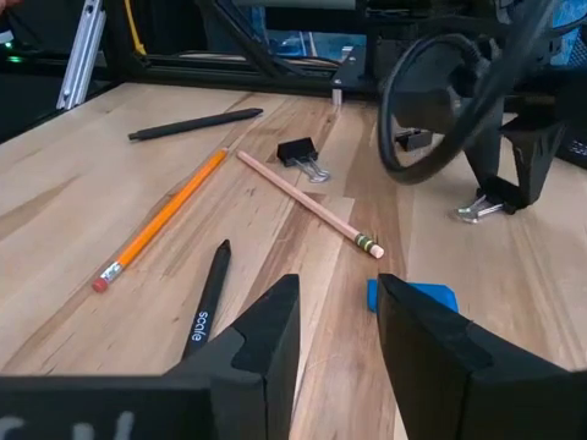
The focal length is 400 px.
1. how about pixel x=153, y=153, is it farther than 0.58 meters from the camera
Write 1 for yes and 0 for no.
0
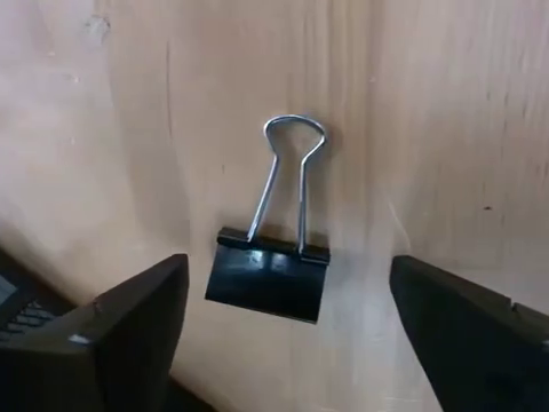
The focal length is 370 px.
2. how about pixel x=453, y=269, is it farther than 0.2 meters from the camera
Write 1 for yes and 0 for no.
0
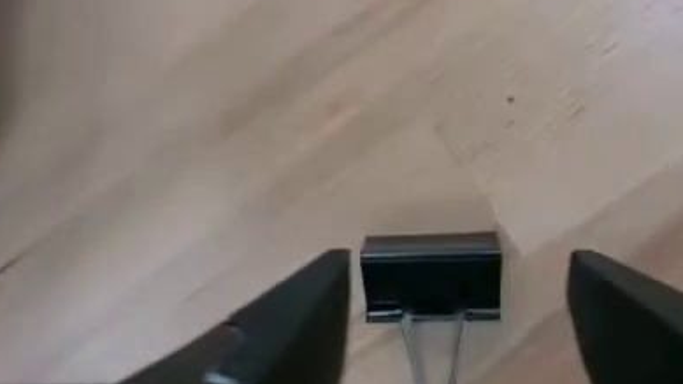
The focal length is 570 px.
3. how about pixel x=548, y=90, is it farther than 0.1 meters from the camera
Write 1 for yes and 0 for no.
1
